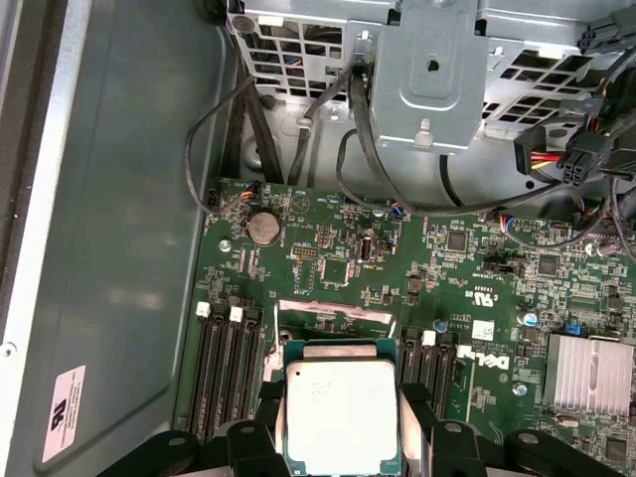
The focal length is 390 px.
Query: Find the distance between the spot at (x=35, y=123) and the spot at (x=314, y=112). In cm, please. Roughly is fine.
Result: Approx. 19 centimetres
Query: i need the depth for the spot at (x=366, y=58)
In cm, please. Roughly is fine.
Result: Approx. 20 centimetres
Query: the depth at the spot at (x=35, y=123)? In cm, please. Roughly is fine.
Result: Approx. 11 centimetres
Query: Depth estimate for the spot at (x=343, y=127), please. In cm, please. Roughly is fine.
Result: Approx. 27 centimetres
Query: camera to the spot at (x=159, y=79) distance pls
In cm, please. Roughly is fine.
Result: Approx. 17 centimetres
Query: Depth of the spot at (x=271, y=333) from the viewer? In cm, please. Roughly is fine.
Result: Approx. 25 centimetres
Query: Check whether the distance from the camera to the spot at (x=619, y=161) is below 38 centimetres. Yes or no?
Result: Yes
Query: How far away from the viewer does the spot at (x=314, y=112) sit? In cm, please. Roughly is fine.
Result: Approx. 27 centimetres
